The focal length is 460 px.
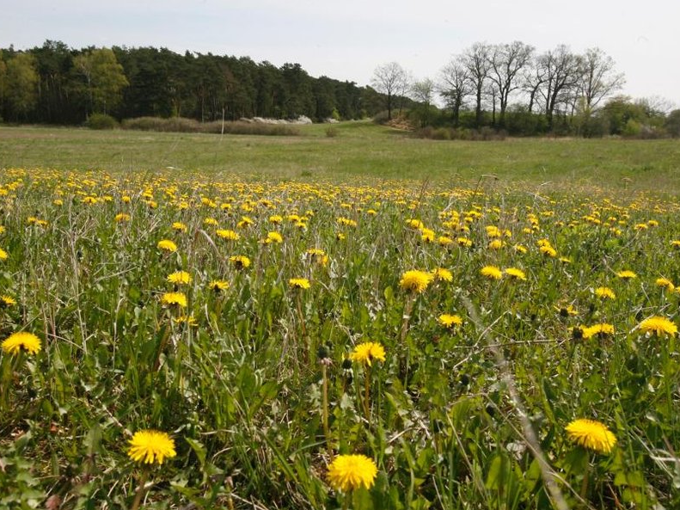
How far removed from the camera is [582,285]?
2.91 meters

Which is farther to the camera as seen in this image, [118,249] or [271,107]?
[271,107]

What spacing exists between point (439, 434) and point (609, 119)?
64.3 metres

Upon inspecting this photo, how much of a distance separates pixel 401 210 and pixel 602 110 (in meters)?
67.2

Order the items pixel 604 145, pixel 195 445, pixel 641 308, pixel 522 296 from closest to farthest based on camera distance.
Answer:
pixel 195 445 → pixel 641 308 → pixel 522 296 → pixel 604 145

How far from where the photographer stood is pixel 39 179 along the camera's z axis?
7.03 meters

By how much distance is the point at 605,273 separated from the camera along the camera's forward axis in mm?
3129

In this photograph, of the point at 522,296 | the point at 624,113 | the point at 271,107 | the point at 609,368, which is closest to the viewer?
the point at 609,368

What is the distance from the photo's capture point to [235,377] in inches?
59.6

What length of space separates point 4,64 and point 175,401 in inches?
3438

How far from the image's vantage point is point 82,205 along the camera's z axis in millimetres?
4214

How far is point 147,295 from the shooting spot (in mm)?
2341

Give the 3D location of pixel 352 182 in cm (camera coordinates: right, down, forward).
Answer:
(28, -170, 1089)

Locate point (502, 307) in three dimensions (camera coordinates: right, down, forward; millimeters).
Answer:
(856, 277, 2437)

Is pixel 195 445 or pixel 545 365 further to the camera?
pixel 545 365

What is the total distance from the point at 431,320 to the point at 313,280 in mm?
659

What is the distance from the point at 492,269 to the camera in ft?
7.78

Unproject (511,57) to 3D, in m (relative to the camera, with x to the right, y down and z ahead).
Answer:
(24.46, -28.25, 66.12)

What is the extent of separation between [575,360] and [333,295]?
1.14 metres

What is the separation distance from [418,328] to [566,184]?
12497 millimetres

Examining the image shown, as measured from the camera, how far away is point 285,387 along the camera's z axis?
5.53 feet

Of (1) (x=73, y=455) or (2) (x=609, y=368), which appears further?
(2) (x=609, y=368)

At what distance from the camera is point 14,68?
6752cm
